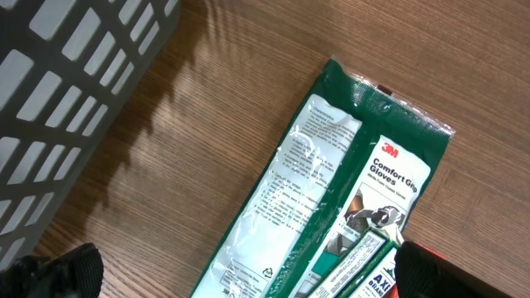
In the direction the gripper is pointing, how far off is the green glove package at (348, 173) in m? A rough figure will do.
=> 0.14 m
How far should the hand move laterally to line up with the green glove package at (348, 173) in m? A rough figure will do.
=> right by 0.08 m
